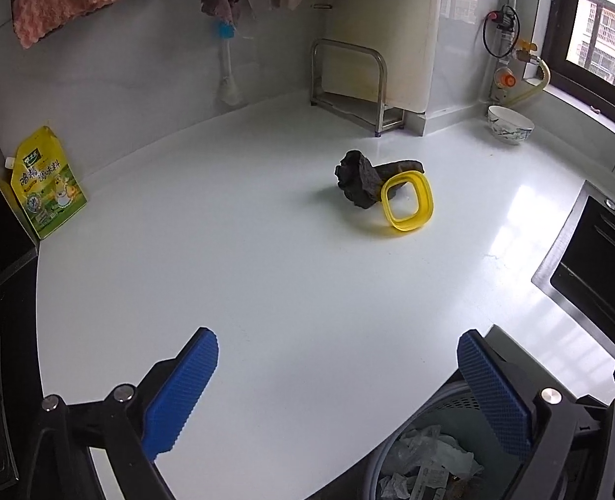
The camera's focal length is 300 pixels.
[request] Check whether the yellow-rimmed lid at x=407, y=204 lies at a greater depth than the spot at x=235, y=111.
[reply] Nope
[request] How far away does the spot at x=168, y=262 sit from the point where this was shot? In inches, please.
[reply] 13.8 inches
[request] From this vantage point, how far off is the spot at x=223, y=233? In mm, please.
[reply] 380 millimetres
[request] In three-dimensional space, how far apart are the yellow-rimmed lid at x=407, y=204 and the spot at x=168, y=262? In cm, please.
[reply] 33.0 centimetres
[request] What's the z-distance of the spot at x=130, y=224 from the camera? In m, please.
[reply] 0.404 metres
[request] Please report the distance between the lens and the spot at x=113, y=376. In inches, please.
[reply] 9.8 inches
